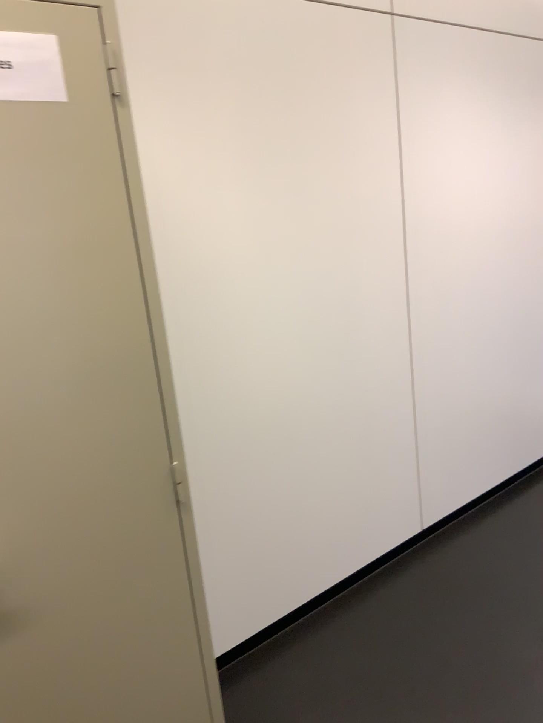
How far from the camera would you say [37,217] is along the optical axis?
1.02m

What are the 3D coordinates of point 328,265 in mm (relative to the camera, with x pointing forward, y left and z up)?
(2156, -206, 314)

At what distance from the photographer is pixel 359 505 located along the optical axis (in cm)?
240

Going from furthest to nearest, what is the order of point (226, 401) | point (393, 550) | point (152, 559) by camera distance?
point (393, 550) > point (226, 401) > point (152, 559)

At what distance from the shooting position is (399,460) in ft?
8.30

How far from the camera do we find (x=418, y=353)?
2.53 m

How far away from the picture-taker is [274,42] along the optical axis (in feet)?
6.23

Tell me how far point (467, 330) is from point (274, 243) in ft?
3.82

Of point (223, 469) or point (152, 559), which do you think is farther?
point (223, 469)

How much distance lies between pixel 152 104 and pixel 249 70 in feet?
1.23

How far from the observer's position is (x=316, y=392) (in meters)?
2.19

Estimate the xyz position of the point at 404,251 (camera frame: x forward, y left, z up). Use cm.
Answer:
(240, -53, 41)

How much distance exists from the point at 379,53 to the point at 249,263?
3.12 feet

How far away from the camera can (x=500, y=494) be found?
304cm

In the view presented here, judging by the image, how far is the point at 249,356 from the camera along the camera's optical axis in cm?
198

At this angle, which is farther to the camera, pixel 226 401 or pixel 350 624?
pixel 350 624

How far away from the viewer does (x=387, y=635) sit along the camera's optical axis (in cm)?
210

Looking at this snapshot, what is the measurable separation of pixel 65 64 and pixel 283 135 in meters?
1.04

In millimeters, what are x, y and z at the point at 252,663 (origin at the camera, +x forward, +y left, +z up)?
(2047, 63, -1051)

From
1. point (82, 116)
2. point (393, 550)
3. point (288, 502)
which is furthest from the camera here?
point (393, 550)

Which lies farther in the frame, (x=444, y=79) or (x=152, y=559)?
(x=444, y=79)

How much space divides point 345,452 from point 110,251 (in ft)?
4.75

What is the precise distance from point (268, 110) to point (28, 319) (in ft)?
3.96
